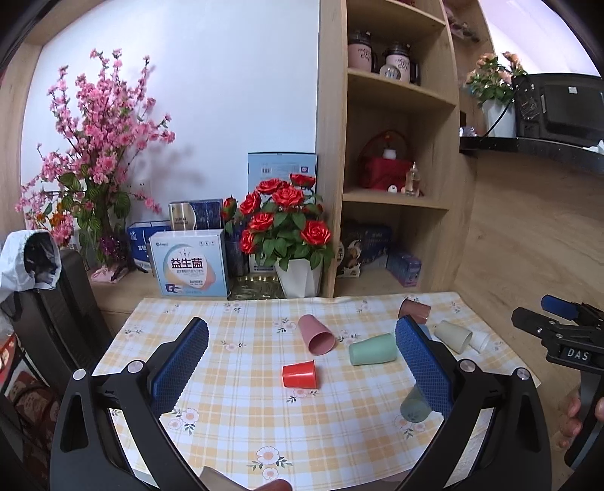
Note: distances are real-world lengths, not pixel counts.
A straight line from the spot at pixel column 153, row 307 to the spot at pixel column 405, row 196 would be 917 mm long.
In this photo, of the spot at pixel column 453, row 376 and the spot at pixel column 358, row 139, the more distant one is the spot at pixel column 358, row 139.
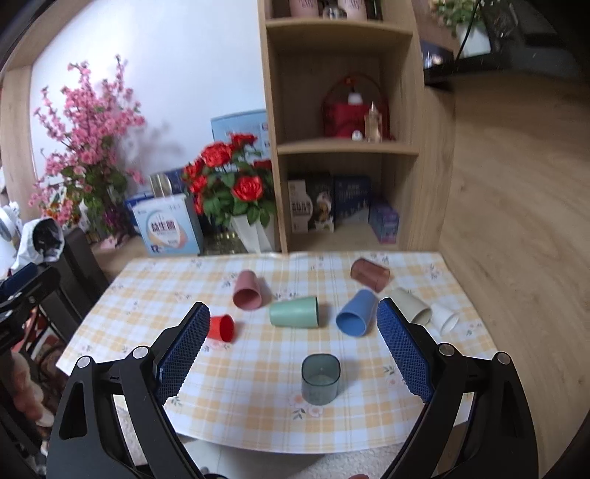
A straight line from the spot at pixel column 427, row 261 to the spot at pixel column 186, row 333 would be 754 mm long.
In this photo, of the spot at pixel column 186, row 333 and the spot at pixel column 304, row 160, the more distant one is the spot at pixel column 304, row 160.
